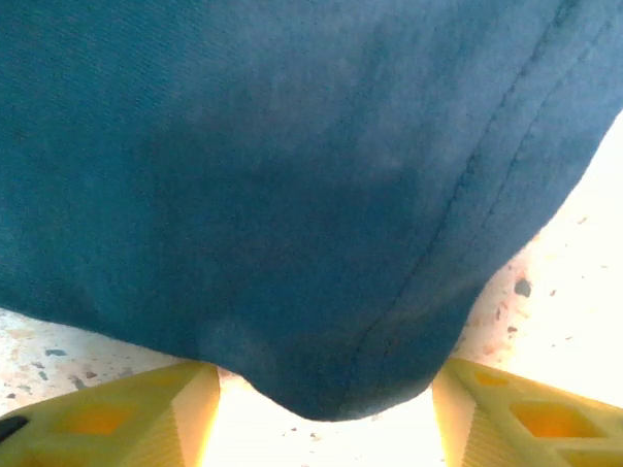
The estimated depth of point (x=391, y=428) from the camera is 10.3 cm.
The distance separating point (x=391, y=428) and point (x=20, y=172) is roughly 9.9 cm.
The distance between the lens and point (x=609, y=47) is 6.0 cm.
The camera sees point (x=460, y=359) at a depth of 8.7 cm.
